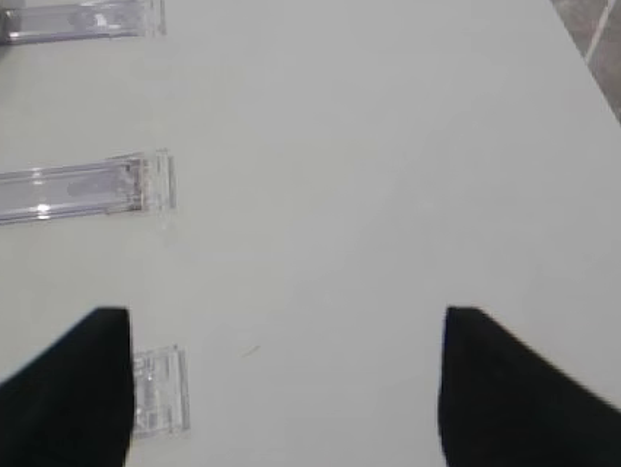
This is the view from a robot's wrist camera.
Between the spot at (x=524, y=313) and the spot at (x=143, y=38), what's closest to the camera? Going with the spot at (x=524, y=313).
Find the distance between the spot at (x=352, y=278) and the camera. Around 37.7 centimetres.
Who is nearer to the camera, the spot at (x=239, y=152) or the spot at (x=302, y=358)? The spot at (x=302, y=358) is nearer the lens.
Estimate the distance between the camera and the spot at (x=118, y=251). I'd estimate 38.0 centimetres.
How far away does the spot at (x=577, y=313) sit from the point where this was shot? Looks like 37.0 centimetres.
